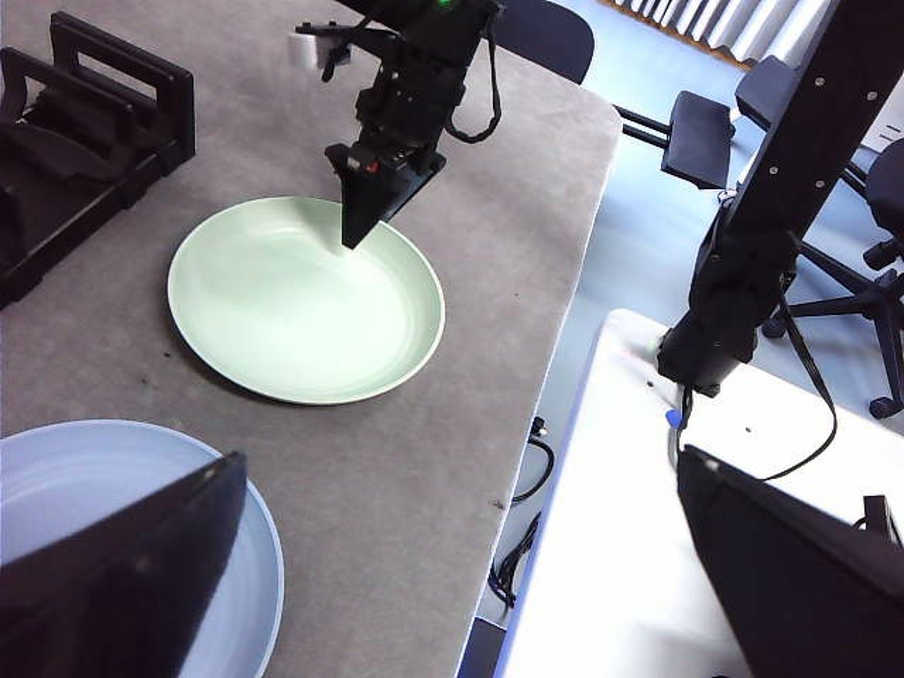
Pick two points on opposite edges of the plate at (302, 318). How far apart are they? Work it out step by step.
Real size ≈ 20.0 cm
Opposite edges: (179, 249), (431, 353)
Size in pixels = sqrt((431 - 179)^2 + (353 - 249)^2) = 273 px
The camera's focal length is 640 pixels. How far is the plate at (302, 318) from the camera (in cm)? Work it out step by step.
Distance from the camera = focal length * real size / size in pixels = 640 * 20.0 / 273 = 46.9 cm
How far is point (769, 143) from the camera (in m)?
0.423
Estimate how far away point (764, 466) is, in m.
0.532
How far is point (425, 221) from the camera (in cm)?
59.9
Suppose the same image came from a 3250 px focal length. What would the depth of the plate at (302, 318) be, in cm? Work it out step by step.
Distance from the camera = focal length * real size / size in pixels = 3250 * 20.0 / 273 = 238.1 cm
